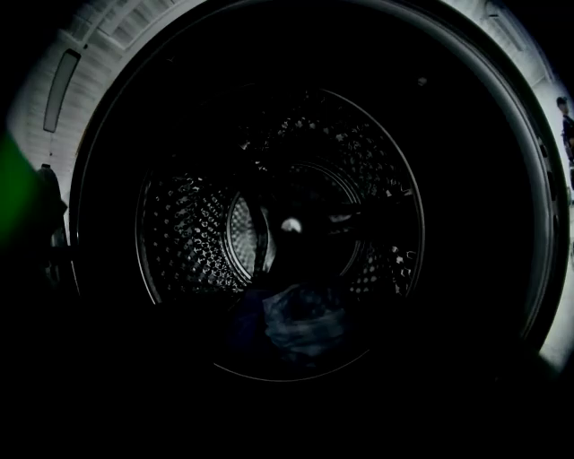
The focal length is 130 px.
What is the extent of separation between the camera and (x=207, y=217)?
1.400ft

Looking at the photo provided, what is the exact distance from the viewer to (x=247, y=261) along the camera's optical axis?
500mm

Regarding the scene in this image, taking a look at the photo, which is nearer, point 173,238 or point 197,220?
point 173,238

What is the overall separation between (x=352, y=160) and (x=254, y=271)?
0.499m

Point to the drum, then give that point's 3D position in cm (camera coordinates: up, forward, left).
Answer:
(178, 234), at (-1.3, 31.8, 31.4)

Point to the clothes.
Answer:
(300,322)

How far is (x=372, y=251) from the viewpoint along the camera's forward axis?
0.375 metres

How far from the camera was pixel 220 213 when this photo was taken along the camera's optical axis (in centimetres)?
48.5

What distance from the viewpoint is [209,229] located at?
0.437 meters

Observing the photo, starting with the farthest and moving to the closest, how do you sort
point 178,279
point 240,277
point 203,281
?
point 240,277, point 203,281, point 178,279

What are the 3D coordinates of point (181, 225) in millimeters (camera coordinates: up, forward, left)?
(13, 328, 314)

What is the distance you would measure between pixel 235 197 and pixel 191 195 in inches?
7.15

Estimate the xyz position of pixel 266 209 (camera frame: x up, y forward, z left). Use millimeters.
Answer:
(78, 503, 92)

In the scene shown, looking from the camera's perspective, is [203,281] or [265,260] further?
[265,260]

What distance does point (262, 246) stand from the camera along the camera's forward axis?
0.500m

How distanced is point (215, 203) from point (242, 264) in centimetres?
24.7

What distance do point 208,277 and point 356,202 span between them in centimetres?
54.3

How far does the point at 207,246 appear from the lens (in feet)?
1.373

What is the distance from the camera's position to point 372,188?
0.337 m
